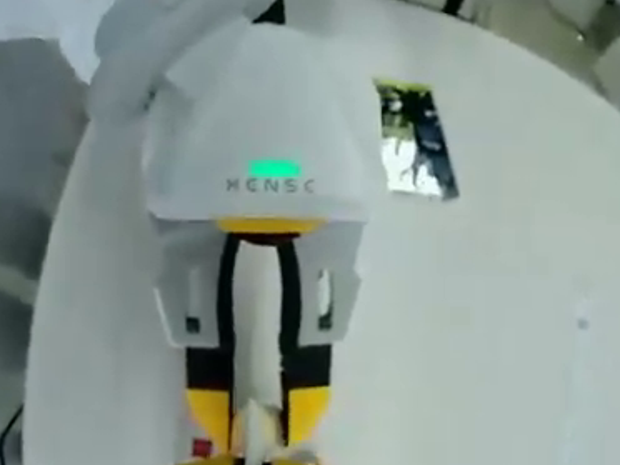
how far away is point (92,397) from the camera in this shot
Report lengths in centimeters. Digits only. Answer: 23.5
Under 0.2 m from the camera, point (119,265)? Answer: no
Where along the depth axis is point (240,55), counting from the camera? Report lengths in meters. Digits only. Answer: 0.074
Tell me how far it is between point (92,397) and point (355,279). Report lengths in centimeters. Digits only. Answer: 25.1
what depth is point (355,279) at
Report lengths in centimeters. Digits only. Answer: 15.1
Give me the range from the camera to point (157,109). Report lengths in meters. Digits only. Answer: 0.079
